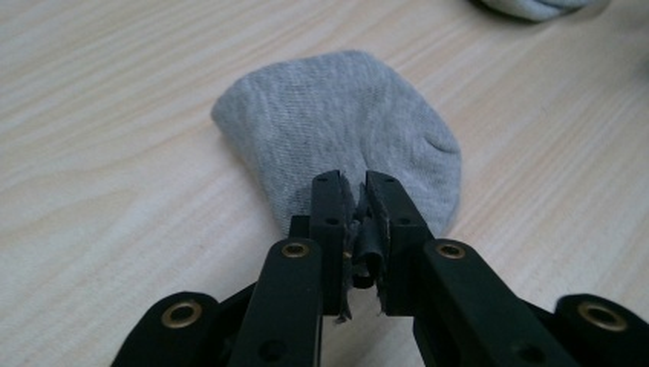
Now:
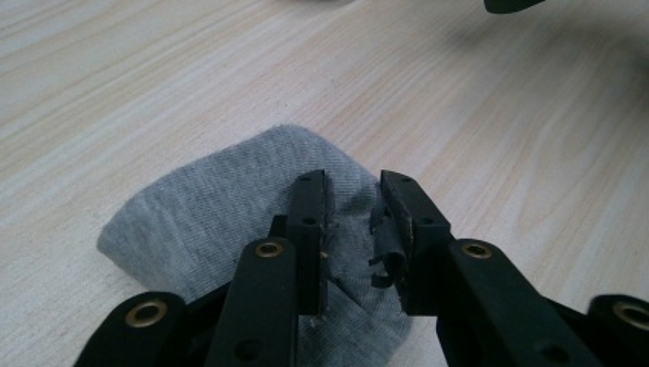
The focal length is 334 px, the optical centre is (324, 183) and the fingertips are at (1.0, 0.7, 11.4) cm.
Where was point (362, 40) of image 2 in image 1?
[561, 69]
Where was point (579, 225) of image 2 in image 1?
out of view
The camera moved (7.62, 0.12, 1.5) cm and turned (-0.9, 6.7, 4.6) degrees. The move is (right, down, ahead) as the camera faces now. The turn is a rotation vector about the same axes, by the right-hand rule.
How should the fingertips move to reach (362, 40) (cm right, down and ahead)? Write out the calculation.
In image 1: (561, 69)
Lens distortion: small
Without the rotation = (561, 69) rotated by (0.9, -6.7, -4.6) degrees = (499, 55)
Disparity in x = 499 - 362 = 137 px
Pixels from centre = 499 - 324 = 175 px
Depth = (focal length · move right - pixels from centre · move ahead) / disparity = (334 · 7.62 - 175 · 1.5) / 137 = (2545.08 - 262.5) / 137 = 2282.58 / 137 = 16.7 cm
Right of the camera = (x - centre x) · depth / focal length = (362 - 324) · 16.7 / 334 = 1.9 cm
Down from the camera = (y - centre y) · depth / focal length = (40 - 183) · 16.7 / 334 = -7.1 cm
From the fingertips = (right, down, depth) - fingertips = (1.9, -7.1, 16.7) - (1.0, 0.7, 11.4) = (0.9, -7.8, 5.3) cm
Between the fingers? no
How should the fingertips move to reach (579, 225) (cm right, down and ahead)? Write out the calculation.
In image 1: out of view, so can't triangulate
Depth ≈ 13.3 cm
Right of the camera = (x - centre x) · depth / focal length = (579 - 324) · 13.3 / 334 = 10.2 cm
Down from the camera = (y - centre y) · depth / focal length = (225 - 183) · 13.3 / 334 = 1.7 cm
From the fingertips = (right, down, depth) - fingertips = (10.2, 1.7, 13.3) - (1.0, 0.7, 11.4) = (9.2, 1.0, 1.9) cm
Between the fingers? no
